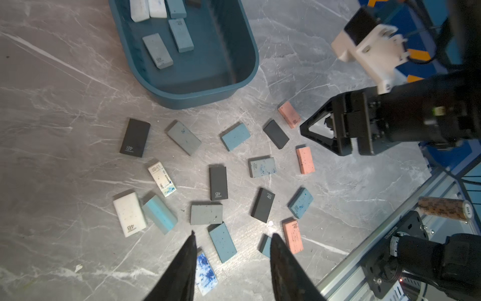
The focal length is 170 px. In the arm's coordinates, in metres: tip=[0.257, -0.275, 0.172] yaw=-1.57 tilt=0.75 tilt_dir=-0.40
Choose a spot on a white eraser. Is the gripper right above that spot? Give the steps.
White eraser: at (129, 213)
Spot straight below the gripper: (198, 210)
Gap right in the image ~ -0.083 m
Gap up in the image ~ 0.000 m
Image right, in the arm's axes = (cos(yaw), sin(yaw)) = (cos(-1.57), sin(-1.57)) = (0.001, -1.000)
Image up, in the arm's axes = (-sin(yaw), cos(yaw)) = (1.000, 0.001)
Move = gap right * image right + gap up * image up = -0.083 * (0.001, -1.000) + 0.000 * (1.000, 0.001) = (0.000, 0.083) m
Goal = tip + move = (0.257, -0.275) + (0.000, 0.083) = (0.257, -0.192) m
Length of the move = sqrt(0.000**2 + 0.083**2) = 0.083 m
Lined up (within 0.02 m)? 0.083 >= 0.02, so no
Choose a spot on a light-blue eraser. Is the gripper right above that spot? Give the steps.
Light-blue eraser: at (157, 212)
Spot straight below the gripper: (198, 210)
Gap right in the image ~ -0.051 m
Gap up in the image ~ 0.000 m
Image right, in the arm's axes = (cos(yaw), sin(yaw)) = (cos(-1.57), sin(-1.57)) = (0.001, -1.000)
Image up, in the arm's axes = (-sin(yaw), cos(yaw)) = (1.000, 0.001)
Move = gap right * image right + gap up * image up = -0.051 * (0.001, -1.000) + 0.000 * (1.000, 0.001) = (0.000, 0.051) m
Goal = tip + move = (0.257, -0.275) + (0.000, 0.051) = (0.257, -0.224) m
Length of the move = sqrt(0.000**2 + 0.051**2) = 0.051 m
Lined up (within 0.02 m)? 0.051 >= 0.02, so no
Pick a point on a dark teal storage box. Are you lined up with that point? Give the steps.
Dark teal storage box: at (209, 71)
Spot straight below the gripper: (198, 210)
Gap right in the image ~ 0.010 m
Gap up in the image ~ 0.202 m
Image right, in the arm's axes = (cos(yaw), sin(yaw)) = (cos(-1.57), sin(-1.57)) = (0.001, -1.000)
Image up, in the arm's axes = (-sin(yaw), cos(yaw)) = (1.000, 0.001)
Move = gap right * image right + gap up * image up = 0.010 * (0.001, -1.000) + 0.202 * (1.000, 0.001) = (0.202, -0.010) m
Goal = tip + move = (0.257, -0.275) + (0.202, -0.010) = (0.459, -0.285) m
Length of the move = sqrt(0.202**2 + (-0.010)**2) = 0.202 m
Lined up (within 0.02 m)? 0.202 >= 0.02, so no
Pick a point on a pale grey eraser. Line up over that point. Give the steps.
Pale grey eraser: at (152, 41)
Spot straight below the gripper: (198, 210)
Gap right in the image ~ -0.076 m
Gap up in the image ~ 0.224 m
Image right, in the arm's axes = (cos(yaw), sin(yaw)) = (cos(-1.57), sin(-1.57)) = (0.001, -1.000)
Image up, in the arm's axes = (-sin(yaw), cos(yaw)) = (1.000, 0.001)
Move = gap right * image right + gap up * image up = -0.076 * (0.001, -1.000) + 0.224 * (1.000, 0.001) = (0.224, 0.076) m
Goal = tip + move = (0.257, -0.275) + (0.224, 0.076) = (0.481, -0.199) m
Length of the move = sqrt(0.224**2 + 0.076**2) = 0.237 m
Lined up to begin with (within 0.02 m)? 0.237 >= 0.02, so no
